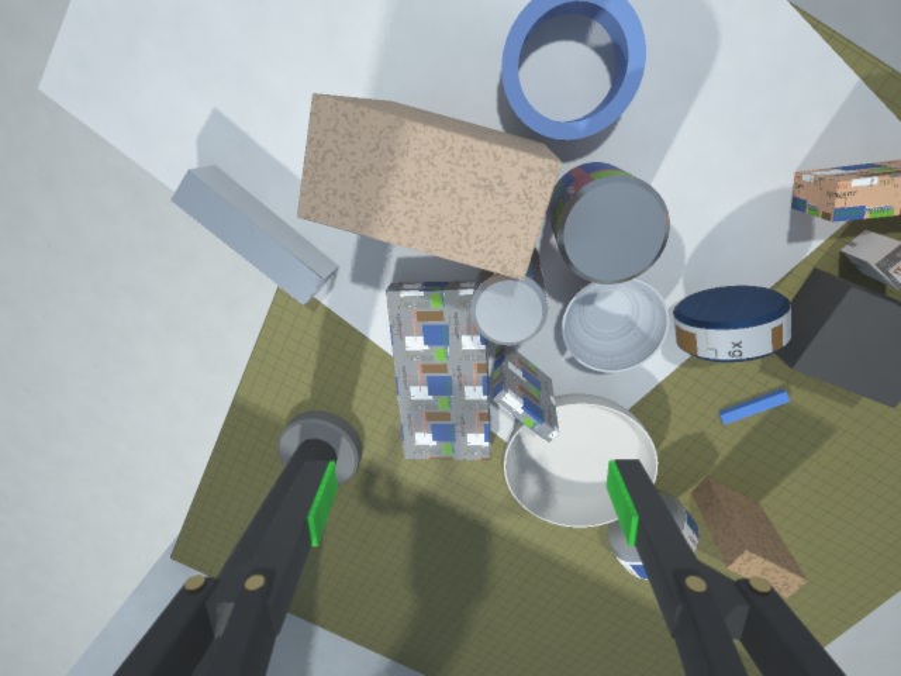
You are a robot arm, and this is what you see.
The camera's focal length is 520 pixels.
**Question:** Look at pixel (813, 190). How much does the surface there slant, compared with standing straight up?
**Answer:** About 0°

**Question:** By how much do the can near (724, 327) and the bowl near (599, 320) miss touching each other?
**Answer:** About 4 mm

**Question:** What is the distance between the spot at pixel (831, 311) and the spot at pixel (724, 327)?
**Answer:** About 93 mm

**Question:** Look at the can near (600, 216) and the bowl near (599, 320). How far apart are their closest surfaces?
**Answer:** About 15 mm

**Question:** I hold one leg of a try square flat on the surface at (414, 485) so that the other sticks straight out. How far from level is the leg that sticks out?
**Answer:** About 90°

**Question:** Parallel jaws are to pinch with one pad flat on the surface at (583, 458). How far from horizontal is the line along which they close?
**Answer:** About 90°

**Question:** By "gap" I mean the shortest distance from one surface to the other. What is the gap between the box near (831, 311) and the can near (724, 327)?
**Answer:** About 17 mm

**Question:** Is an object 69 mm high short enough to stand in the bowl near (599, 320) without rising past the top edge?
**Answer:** Nope

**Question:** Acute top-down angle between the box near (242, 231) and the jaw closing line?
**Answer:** About 42°

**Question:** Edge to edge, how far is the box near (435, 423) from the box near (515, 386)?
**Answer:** About 7 mm

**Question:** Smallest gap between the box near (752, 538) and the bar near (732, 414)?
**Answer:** About 66 mm

